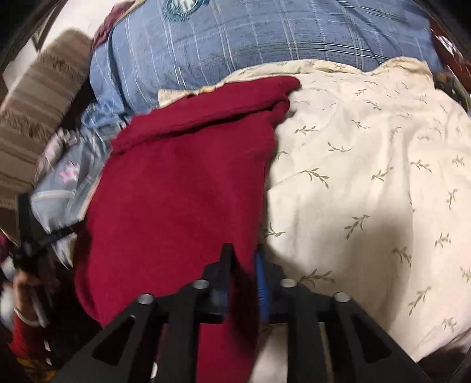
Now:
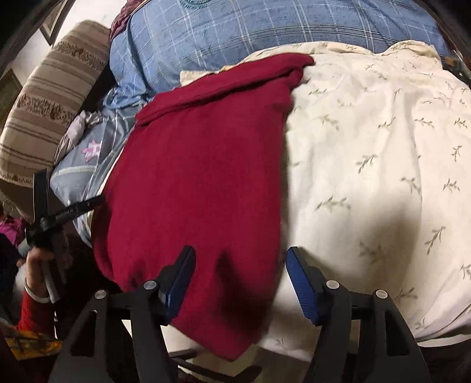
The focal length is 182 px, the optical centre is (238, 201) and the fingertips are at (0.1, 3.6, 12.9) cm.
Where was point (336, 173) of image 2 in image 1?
[323, 240]
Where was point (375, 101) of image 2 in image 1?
[369, 141]
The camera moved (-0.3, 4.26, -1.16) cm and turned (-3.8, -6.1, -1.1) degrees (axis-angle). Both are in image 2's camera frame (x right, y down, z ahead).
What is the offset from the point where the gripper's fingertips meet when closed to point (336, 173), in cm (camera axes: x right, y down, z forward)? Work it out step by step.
Match in image 1: (323, 240)
Lens distortion: too large to triangulate
Depth by eye ~ 12.3 cm
Right of the camera ~ 7.5 cm
Down from the camera ~ -2.2 cm
Offset = (right, down, depth) - fingertips = (7.5, -2.2, 12.3) - (0.1, 3.6, 12.9) = (7.4, -5.8, -0.6) cm
Between the fingers? no
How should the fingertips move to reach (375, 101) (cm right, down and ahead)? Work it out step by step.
Match in image 1: (369, 141)
Lens distortion: too large to triangulate
Depth by eye ~ 13.2 cm
Right of the camera ~ 14.8 cm
Down from the camera ~ -10.8 cm
Offset = (right, down, depth) - fingertips = (14.8, -10.8, 13.2) - (0.1, 3.6, 12.9) = (14.7, -14.4, 0.3) cm
Between the fingers? no
